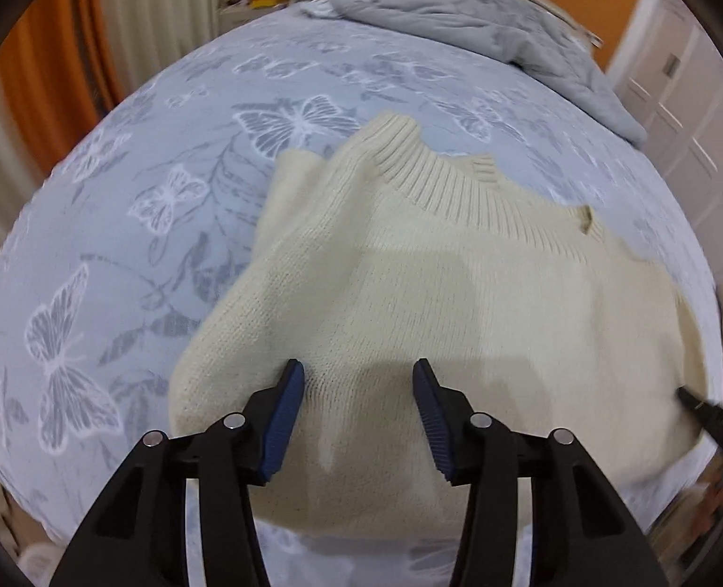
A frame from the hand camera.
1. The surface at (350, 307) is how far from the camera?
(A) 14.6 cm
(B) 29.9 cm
A
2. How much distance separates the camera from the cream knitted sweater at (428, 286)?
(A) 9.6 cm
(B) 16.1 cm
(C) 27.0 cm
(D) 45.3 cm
B
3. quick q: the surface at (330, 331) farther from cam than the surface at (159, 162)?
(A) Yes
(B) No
B
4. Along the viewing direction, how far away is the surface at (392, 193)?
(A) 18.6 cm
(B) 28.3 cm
A
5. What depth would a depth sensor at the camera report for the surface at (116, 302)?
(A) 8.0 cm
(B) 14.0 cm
B
